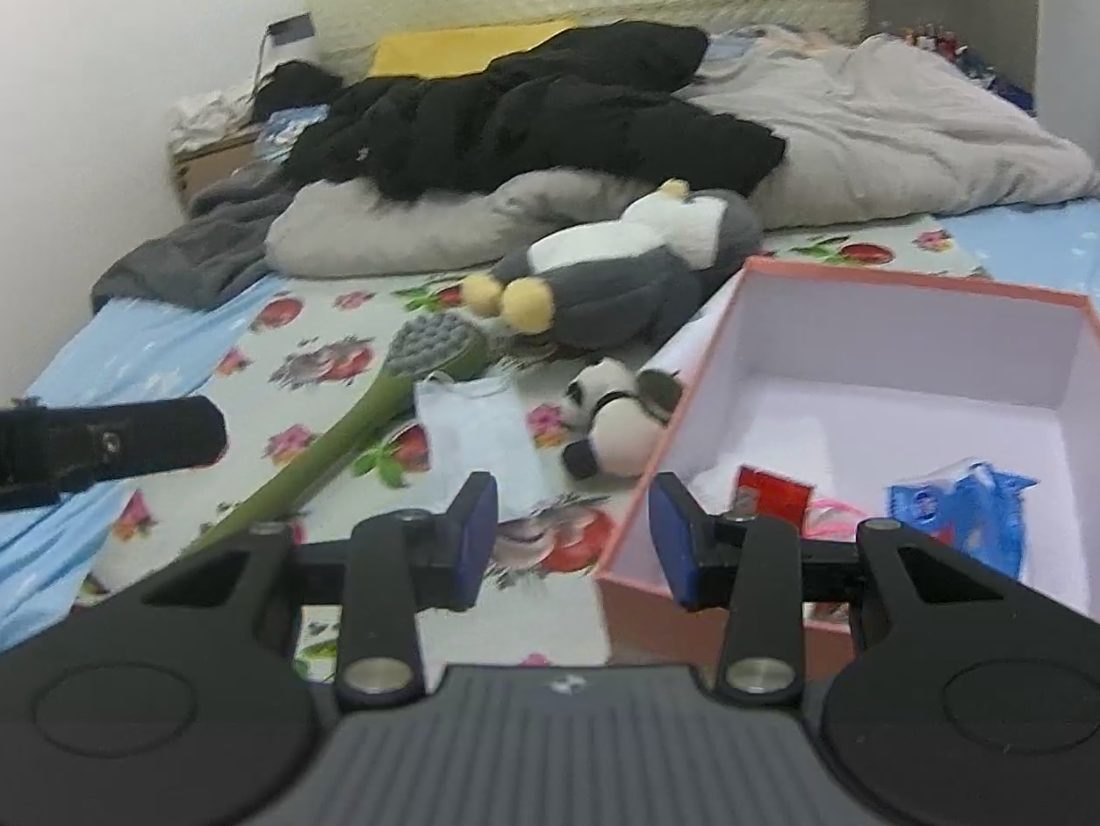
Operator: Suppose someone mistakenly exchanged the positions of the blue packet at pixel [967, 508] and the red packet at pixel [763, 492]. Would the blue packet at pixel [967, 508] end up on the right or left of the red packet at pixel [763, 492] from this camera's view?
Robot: Left.
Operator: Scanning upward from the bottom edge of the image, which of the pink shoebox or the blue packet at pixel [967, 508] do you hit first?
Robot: The blue packet.
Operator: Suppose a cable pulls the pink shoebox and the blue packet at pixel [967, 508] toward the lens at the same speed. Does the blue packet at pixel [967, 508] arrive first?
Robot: Yes.
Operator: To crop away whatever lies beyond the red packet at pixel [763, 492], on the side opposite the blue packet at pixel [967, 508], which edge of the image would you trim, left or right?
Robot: Left.
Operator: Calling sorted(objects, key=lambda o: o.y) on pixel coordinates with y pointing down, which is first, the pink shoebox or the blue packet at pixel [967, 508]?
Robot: The pink shoebox.
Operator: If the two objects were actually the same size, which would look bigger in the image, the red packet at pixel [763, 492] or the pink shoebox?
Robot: The red packet.
